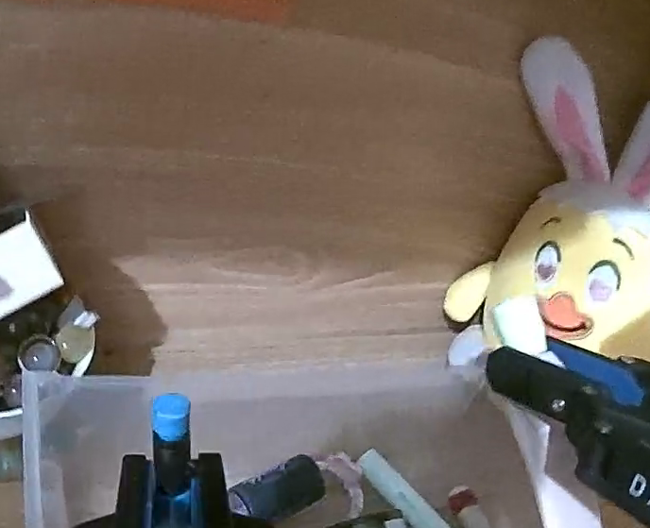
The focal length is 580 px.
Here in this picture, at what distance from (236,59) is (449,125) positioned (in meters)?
0.153

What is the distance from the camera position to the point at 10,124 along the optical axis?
25.5 centimetres

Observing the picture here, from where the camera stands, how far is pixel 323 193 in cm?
36.3

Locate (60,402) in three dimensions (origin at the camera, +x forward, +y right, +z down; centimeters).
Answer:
(21.8, -10.8, 5.7)

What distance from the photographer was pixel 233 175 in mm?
330

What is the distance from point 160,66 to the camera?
0.276 meters

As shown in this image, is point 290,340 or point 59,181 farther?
point 290,340

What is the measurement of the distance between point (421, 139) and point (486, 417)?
0.593 ft

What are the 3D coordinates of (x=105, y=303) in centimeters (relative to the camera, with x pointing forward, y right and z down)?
(33.6, -13.3, 2.3)

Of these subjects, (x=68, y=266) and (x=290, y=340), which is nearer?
(x=68, y=266)

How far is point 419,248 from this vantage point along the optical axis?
1.401ft

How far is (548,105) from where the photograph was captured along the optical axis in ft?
1.227

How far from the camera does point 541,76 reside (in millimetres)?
364

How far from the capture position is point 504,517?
1.027 feet

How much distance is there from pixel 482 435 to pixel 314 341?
0.145m

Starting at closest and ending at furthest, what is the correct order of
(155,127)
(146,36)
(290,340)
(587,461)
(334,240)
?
(587,461)
(146,36)
(155,127)
(334,240)
(290,340)

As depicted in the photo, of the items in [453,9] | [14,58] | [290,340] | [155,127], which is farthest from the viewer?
[290,340]

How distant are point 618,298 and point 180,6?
0.305 metres

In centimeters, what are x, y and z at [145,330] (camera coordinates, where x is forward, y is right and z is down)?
(35.9, -11.5, 4.2)

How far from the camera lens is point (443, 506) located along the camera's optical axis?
32.3 cm

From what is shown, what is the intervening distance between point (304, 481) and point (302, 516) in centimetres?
2.8

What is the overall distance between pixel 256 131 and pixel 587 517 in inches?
10.04
